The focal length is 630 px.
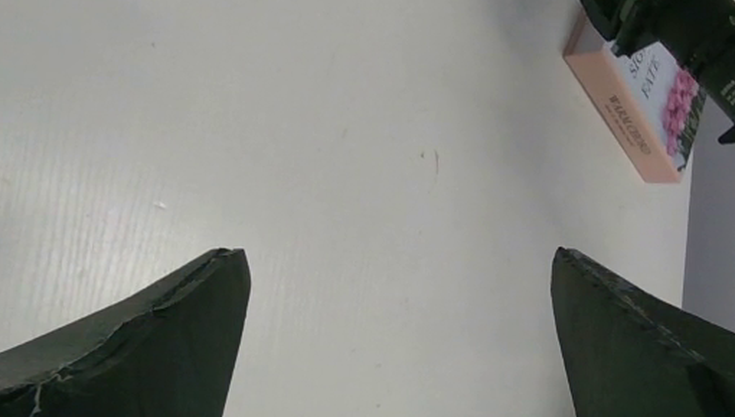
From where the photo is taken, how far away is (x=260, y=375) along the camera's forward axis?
15.55 inches

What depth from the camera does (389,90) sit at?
0.47 metres

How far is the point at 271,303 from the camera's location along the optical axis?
40.1 centimetres

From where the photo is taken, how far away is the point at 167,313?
0.336ft

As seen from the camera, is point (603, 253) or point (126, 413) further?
point (603, 253)

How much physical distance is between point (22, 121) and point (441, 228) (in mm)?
307

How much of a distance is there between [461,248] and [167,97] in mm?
271

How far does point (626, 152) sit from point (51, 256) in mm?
605

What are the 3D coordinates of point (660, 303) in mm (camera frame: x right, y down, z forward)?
(49, 16, 102)

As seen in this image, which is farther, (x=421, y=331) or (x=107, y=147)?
(x=421, y=331)

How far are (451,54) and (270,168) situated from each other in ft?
0.67

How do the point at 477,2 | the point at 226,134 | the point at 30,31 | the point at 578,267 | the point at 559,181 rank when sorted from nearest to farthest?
the point at 578,267
the point at 30,31
the point at 226,134
the point at 477,2
the point at 559,181

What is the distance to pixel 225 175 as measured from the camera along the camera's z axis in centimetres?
38.0

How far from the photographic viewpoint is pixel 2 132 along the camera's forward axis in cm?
30.4

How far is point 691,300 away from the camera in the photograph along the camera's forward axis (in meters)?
0.84

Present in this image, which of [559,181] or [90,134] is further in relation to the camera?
[559,181]

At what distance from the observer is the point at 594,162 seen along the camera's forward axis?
0.67 m

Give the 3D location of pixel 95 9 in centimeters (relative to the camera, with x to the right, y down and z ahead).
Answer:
(-14.6, -10.6, 33.2)

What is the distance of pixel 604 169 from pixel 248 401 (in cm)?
47.2

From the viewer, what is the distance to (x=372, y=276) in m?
0.46

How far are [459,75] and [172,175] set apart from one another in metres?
0.27

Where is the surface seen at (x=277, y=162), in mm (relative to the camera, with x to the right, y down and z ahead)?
(-60, -30, 405)

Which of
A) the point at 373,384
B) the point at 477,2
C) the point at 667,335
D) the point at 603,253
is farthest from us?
the point at 603,253
